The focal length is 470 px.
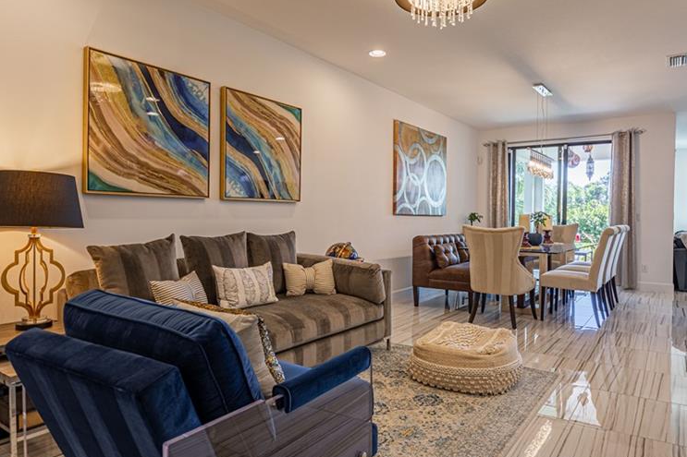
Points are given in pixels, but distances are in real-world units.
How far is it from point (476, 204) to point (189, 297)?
6.54 meters

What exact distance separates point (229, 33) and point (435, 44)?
1.82m

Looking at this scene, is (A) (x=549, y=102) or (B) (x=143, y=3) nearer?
(B) (x=143, y=3)

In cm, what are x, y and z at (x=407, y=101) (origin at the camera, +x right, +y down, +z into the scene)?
(87, -172, 623)

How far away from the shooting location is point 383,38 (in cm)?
412

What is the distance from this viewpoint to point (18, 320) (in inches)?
106

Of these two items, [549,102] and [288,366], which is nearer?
[288,366]

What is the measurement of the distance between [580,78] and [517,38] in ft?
5.28

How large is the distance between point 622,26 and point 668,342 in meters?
2.74

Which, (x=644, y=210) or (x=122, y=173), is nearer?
(x=122, y=173)

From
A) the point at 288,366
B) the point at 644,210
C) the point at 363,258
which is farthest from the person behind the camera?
the point at 644,210

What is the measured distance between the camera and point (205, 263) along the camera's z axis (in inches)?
126

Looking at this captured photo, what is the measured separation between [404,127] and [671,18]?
125 inches

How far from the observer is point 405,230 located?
20.4 ft

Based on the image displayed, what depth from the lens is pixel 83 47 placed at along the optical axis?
9.69ft

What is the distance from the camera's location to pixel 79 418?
1.31m

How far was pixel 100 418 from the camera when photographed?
48.2 inches

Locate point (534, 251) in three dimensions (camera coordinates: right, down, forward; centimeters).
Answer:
(206, 25, 491)

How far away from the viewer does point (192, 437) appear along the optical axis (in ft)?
3.59

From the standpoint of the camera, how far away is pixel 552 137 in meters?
7.74

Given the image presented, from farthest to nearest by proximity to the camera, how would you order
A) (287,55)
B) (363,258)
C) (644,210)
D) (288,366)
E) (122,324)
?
(644,210) → (363,258) → (287,55) → (288,366) → (122,324)

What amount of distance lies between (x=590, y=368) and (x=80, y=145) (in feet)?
12.3

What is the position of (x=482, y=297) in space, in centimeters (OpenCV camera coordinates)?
(165, 82, 546)
